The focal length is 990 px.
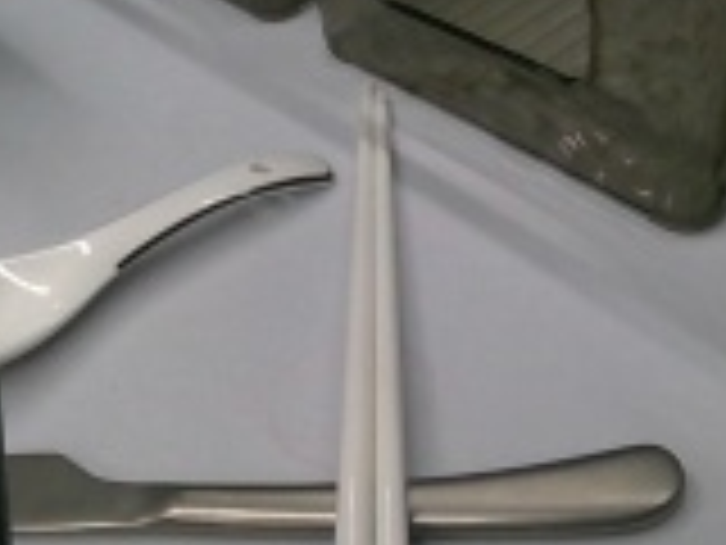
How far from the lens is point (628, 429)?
0.213 metres

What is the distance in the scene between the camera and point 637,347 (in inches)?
9.00

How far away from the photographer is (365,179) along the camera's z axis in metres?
0.285

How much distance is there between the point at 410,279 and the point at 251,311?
0.042m

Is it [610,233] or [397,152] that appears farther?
[397,152]

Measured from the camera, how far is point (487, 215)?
0.269 meters

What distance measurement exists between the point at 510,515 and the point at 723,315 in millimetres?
75

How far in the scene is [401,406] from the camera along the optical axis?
225 millimetres

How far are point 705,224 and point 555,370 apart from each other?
59 millimetres

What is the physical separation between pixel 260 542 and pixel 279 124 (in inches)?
5.85

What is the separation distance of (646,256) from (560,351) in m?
0.038

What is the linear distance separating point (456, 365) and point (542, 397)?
22mm

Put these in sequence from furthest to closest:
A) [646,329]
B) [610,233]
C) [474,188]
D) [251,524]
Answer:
[474,188] > [610,233] > [646,329] > [251,524]

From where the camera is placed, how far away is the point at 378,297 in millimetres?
250

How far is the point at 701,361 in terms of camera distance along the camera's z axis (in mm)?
223

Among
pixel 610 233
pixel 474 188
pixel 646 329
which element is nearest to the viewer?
pixel 646 329

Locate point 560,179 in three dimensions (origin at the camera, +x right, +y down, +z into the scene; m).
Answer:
(0.054, -0.025, 0.274)

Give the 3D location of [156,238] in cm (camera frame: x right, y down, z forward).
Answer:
(-5.5, -0.9, 26.3)

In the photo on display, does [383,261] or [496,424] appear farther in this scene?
[383,261]

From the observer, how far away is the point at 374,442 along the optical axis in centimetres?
21.9

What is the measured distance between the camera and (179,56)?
35.0 cm

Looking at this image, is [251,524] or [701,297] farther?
[701,297]

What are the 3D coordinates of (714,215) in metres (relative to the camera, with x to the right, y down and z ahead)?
(0.088, -0.014, 0.250)
